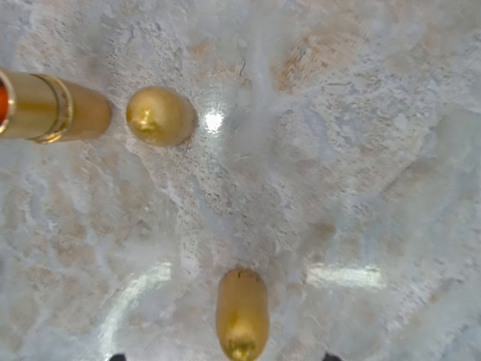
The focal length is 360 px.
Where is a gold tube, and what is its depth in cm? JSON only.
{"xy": [56, 110], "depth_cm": 10.2}
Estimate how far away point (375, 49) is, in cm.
13.6
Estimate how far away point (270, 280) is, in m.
0.14
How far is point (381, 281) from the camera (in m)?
0.14
